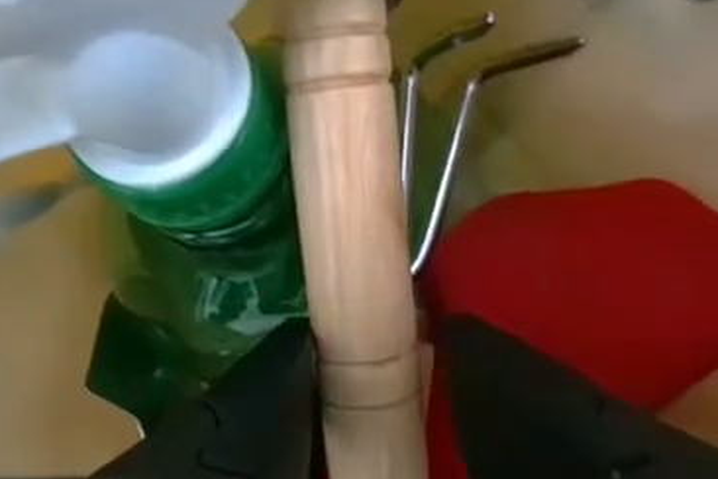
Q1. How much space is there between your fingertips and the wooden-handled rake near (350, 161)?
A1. Around 34 mm to the wooden-handled rake near (350, 161).

